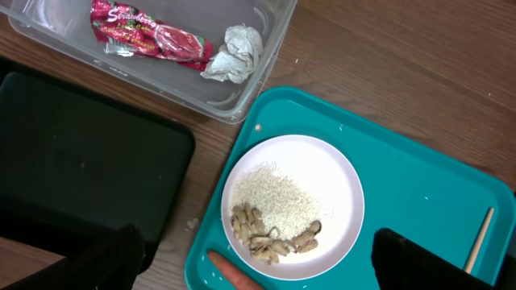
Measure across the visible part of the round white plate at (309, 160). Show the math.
Physical size ≈ 18.6 cm
Edge pixels: (222, 207), (364, 207)
Apparent size = 364 − 222 = 142 px
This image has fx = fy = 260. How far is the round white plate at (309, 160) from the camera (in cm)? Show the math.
Depth = focal length × physical size ÷ apparent size = 260 × 18.6 ÷ 142 = 34.1 cm
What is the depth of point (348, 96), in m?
0.369
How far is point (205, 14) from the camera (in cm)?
35.1
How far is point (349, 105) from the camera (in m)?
0.368
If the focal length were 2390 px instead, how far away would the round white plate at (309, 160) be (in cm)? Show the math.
Depth = focal length × physical size ÷ apparent size = 2390 × 18.6 ÷ 142 = 313.1 cm
